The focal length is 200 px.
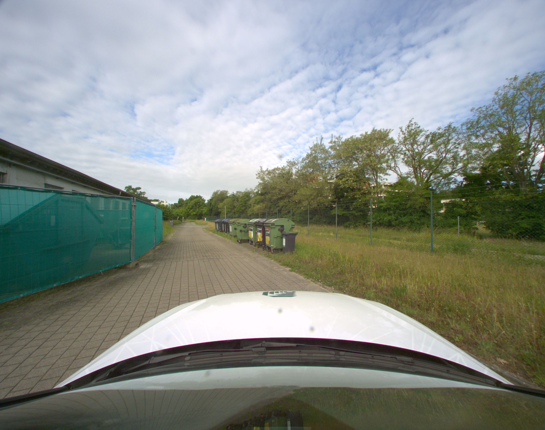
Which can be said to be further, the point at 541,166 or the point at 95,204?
the point at 541,166

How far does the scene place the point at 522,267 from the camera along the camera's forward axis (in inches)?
200

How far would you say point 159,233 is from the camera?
10042 mm

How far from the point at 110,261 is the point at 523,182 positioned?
2384cm

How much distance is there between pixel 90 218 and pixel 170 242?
8.17m

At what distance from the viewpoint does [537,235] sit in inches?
548

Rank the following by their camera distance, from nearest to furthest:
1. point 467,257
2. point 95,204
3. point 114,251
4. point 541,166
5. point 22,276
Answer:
point 22,276 < point 95,204 < point 114,251 < point 467,257 < point 541,166

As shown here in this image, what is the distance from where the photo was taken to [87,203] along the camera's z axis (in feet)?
14.8

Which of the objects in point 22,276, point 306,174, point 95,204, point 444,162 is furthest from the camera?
point 306,174

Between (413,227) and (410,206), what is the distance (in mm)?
2961

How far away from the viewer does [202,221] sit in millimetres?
65529

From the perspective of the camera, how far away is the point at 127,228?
5.63 m

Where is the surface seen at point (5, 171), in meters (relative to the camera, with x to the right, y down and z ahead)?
(-10.06, -1.55, 7.59)

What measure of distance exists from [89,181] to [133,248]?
11640 mm

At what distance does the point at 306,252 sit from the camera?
767 cm

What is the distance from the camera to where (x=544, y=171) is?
48.1 feet

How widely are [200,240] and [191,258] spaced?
20.1ft

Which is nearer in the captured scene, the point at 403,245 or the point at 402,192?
the point at 403,245

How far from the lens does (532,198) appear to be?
14.4 meters

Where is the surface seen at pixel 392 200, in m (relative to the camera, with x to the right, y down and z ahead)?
(12.78, -1.45, 22.35)

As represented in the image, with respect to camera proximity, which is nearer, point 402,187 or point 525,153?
point 525,153

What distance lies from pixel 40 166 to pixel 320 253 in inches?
511

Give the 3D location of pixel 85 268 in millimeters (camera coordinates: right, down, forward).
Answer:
(-5134, 1442, 5472)
